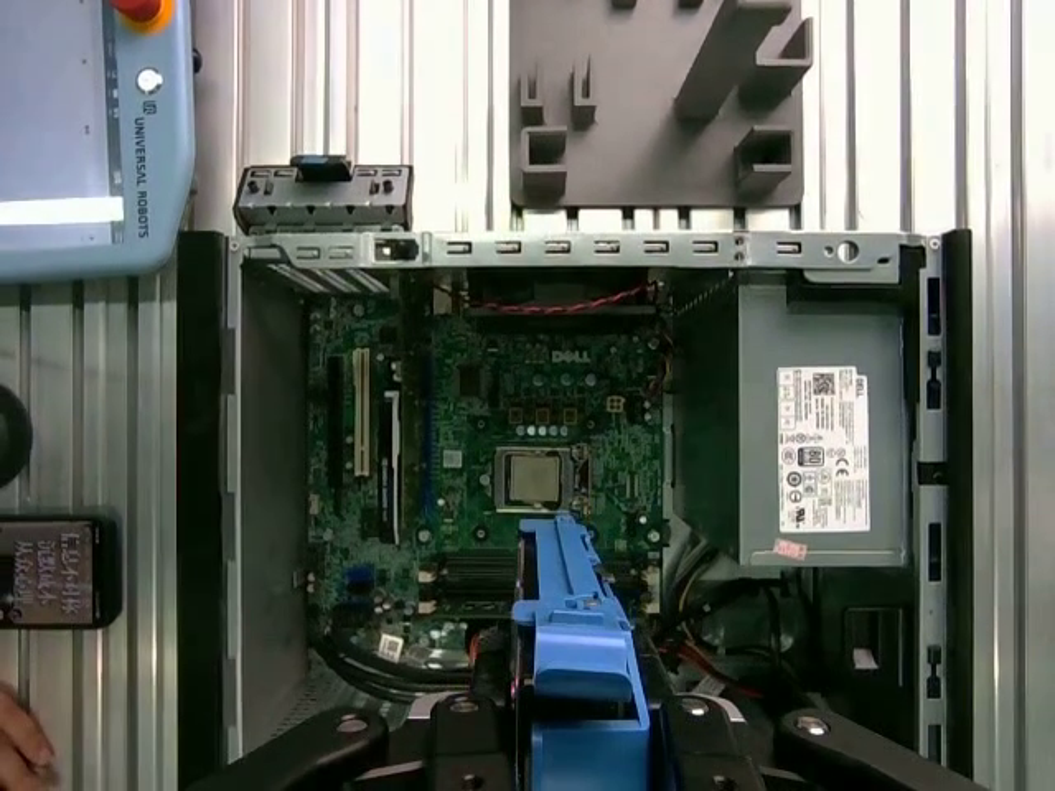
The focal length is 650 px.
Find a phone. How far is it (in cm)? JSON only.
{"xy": [50, 571], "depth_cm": 45.2}
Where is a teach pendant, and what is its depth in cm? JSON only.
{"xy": [93, 132], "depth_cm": 43.0}
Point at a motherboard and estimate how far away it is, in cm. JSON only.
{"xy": [493, 430], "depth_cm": 44.4}
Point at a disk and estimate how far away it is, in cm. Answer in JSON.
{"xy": [571, 635], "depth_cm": 12.5}
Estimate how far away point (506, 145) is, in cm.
46.4
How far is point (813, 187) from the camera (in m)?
0.463
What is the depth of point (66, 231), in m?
0.432
